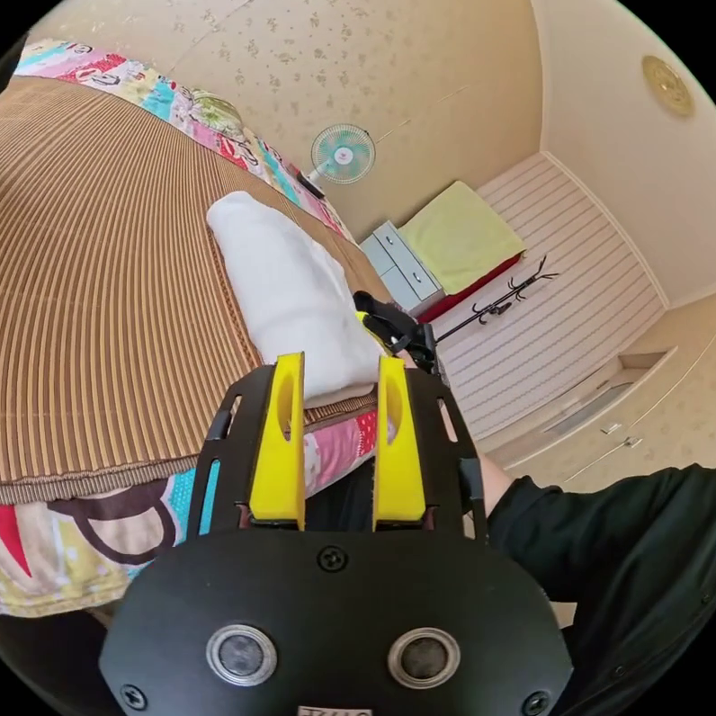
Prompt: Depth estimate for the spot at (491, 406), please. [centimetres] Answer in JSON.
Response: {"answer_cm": 250.8}

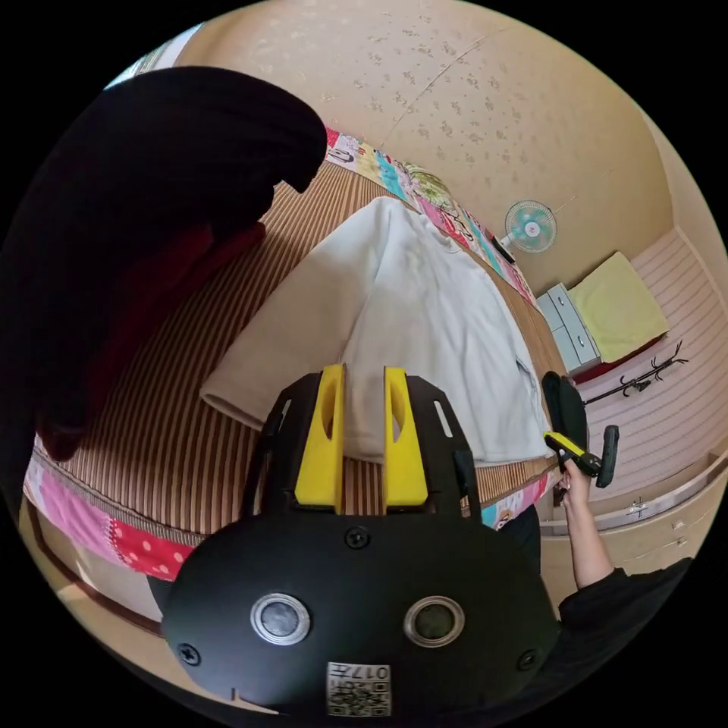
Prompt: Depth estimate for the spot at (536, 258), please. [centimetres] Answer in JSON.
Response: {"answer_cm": 153.5}

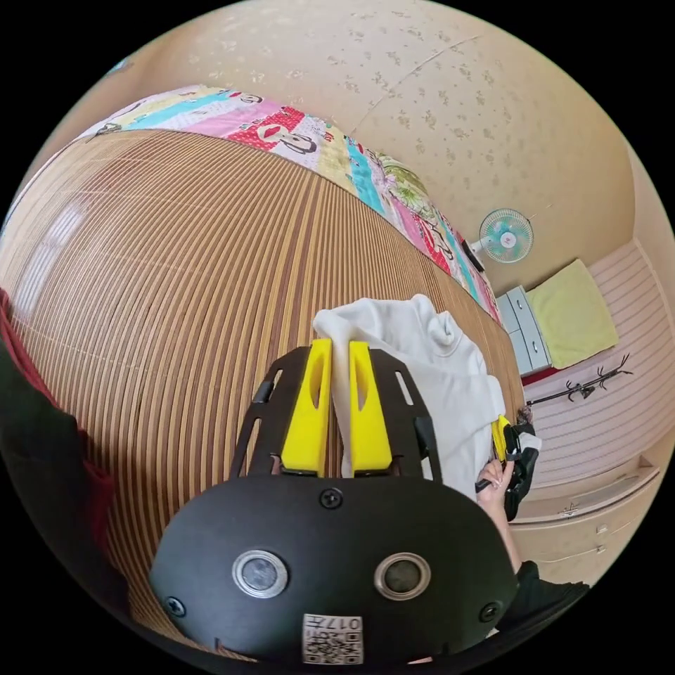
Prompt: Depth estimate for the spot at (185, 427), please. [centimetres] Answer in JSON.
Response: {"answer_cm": 12.4}

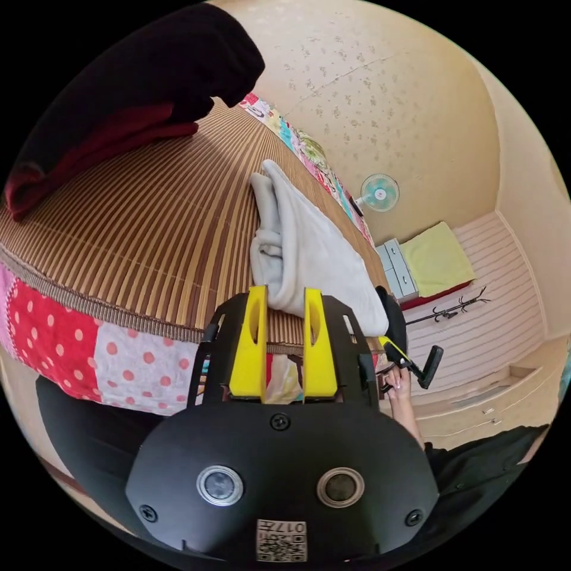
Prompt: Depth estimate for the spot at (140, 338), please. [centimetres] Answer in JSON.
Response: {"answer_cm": 10.3}

